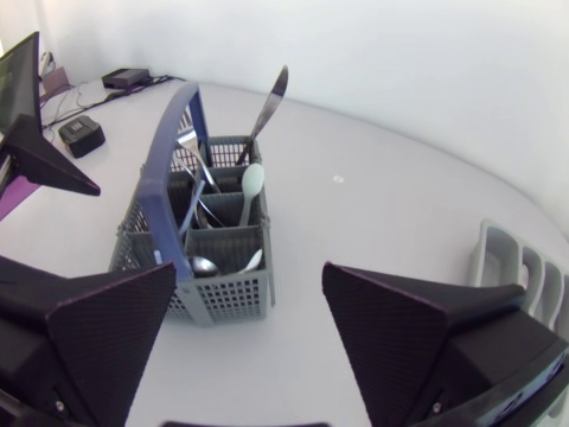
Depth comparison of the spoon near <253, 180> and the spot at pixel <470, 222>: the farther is the spot at pixel <470, 222>.
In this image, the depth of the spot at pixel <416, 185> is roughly 48.8 centimeters.
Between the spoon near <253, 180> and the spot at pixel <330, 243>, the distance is 16.8 centimeters.
